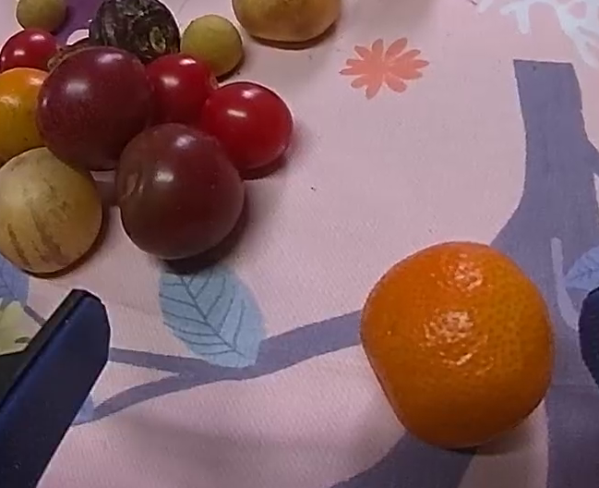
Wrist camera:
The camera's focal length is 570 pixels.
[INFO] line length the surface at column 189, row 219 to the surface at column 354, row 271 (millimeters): 49
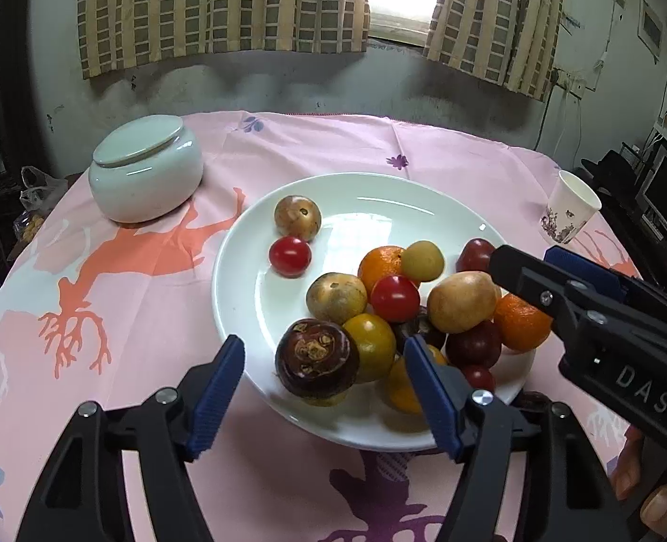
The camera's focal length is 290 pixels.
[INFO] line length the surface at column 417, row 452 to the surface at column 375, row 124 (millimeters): 444
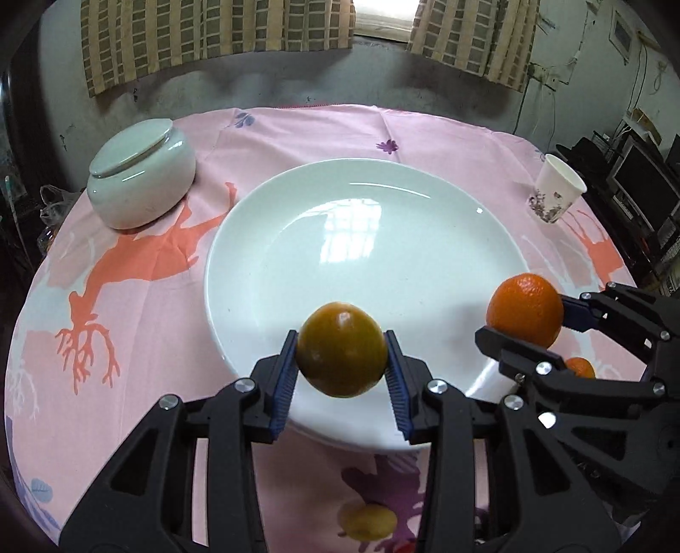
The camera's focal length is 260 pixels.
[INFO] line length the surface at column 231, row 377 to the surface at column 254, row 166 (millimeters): 226
